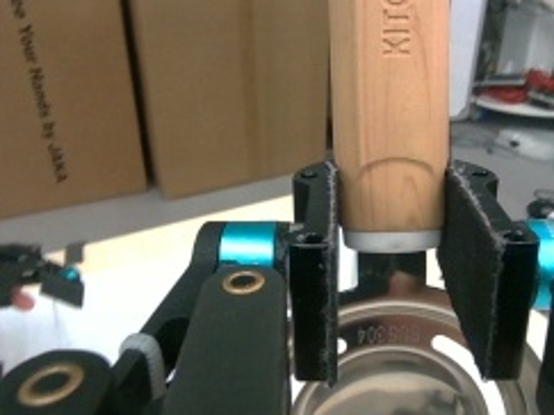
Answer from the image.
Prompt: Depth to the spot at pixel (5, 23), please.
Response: 1.66 metres

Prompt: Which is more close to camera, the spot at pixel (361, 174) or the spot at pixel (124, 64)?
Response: the spot at pixel (361, 174)

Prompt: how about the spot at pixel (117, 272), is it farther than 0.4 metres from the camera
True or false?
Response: true

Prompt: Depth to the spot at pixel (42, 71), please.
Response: 1.76 metres

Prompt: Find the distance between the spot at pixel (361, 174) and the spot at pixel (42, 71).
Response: 1.89 metres

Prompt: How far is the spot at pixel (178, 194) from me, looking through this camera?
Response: 2.05 metres

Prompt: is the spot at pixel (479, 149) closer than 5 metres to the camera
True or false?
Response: true

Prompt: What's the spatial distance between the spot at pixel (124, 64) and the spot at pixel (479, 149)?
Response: 1.68 metres

